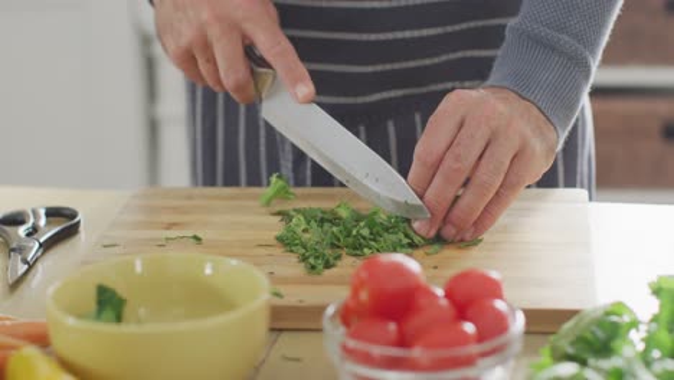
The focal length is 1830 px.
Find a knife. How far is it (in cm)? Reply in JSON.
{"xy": [333, 146], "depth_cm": 157.0}
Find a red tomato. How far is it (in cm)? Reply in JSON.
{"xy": [386, 284], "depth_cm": 121.6}
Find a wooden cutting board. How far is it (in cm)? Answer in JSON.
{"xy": [249, 236], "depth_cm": 159.8}
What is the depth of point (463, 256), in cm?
153.3
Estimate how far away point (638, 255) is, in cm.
156.1
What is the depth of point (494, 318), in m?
1.21
